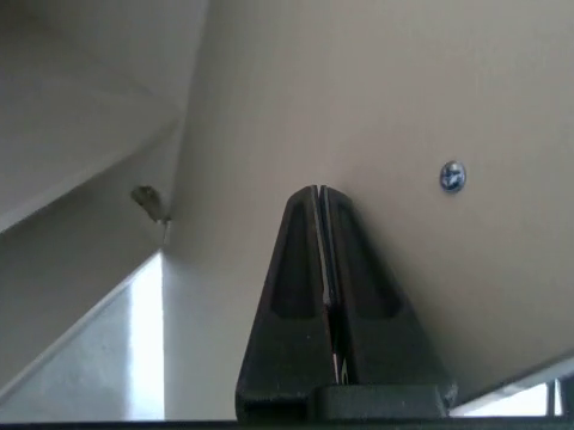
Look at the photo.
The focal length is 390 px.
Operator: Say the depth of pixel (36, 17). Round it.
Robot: Maybe 48 cm.
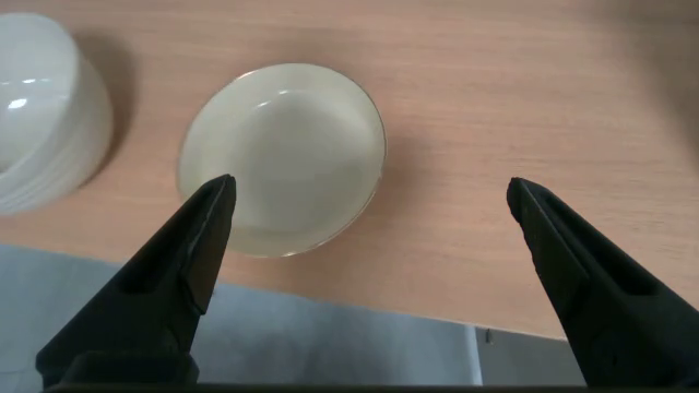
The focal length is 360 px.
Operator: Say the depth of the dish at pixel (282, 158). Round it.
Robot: Maybe 26 cm.
